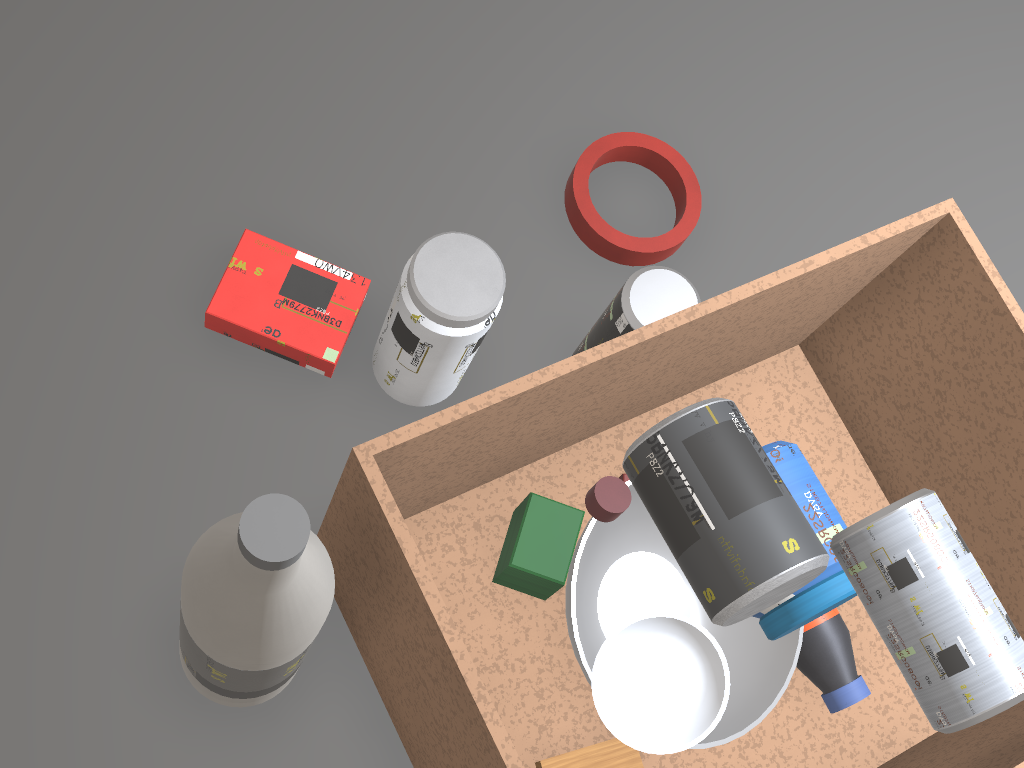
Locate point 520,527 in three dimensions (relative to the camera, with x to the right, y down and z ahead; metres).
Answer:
(0.005, 0.091, 0.870)

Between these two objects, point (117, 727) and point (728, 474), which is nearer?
point (728, 474)

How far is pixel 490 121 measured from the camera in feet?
3.380

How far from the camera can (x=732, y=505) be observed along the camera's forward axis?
2.416 feet

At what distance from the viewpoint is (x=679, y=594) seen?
36.07 inches

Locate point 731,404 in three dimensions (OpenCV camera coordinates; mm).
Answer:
(124, 12, 774)

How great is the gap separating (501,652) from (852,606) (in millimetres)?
255

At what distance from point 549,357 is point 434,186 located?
153 mm

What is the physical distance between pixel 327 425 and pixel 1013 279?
0.561 metres

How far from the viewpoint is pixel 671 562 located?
3.010ft

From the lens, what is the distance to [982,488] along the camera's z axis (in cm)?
89.2

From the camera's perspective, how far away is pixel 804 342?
3.324ft

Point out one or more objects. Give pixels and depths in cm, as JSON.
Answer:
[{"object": "can", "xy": [934, 611], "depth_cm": 73.5}, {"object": "bowl", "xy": [660, 683], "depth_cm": 81.9}]

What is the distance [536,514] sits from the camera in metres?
0.874

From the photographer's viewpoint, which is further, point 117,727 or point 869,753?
point 869,753

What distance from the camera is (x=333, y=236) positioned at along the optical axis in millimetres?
968

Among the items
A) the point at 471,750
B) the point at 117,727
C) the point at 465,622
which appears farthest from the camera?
the point at 465,622

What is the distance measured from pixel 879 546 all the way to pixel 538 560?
21.8 cm
